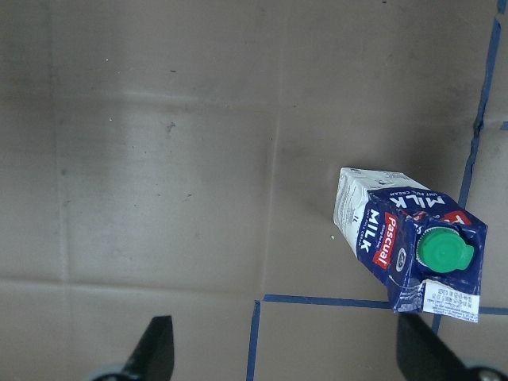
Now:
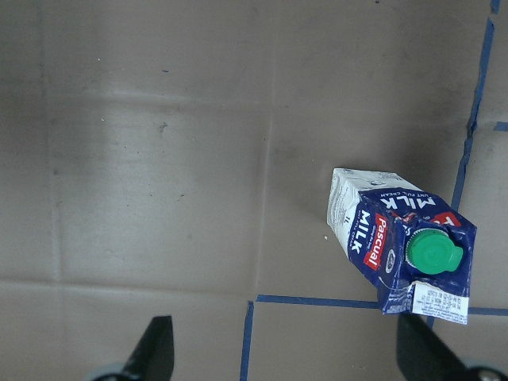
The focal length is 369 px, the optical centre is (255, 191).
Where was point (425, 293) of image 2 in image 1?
[436, 291]
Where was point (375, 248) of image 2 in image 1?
[385, 246]
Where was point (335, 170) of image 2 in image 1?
[342, 169]
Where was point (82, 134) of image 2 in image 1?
[90, 134]
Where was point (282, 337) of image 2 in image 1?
[289, 337]
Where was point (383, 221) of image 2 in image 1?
[393, 219]
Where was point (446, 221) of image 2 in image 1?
[456, 219]
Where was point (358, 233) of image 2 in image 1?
[367, 232]
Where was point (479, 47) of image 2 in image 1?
[485, 47]
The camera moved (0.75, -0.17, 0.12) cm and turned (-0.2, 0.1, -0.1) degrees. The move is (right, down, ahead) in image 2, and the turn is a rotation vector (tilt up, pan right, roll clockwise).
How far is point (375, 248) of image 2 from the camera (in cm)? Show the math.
In image 1: (385, 246)
Lens distortion: small
With the camera's turn undone = (385, 246) rotated by (0.2, -0.1, 0.1) degrees = (384, 245)
Parallax in x = 384 − 375 = 9 px, too small to triangulate
Depth by eye ≈ 29.9 cm
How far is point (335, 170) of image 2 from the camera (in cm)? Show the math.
In image 1: (342, 169)
Lens distortion: small
With the camera's turn undone = (342, 169) rotated by (0.2, -0.1, 0.1) degrees = (341, 168)
Parallax in x = 341 − 335 = 6 px, too small to triangulate
Depth by eye ≈ 42.6 cm
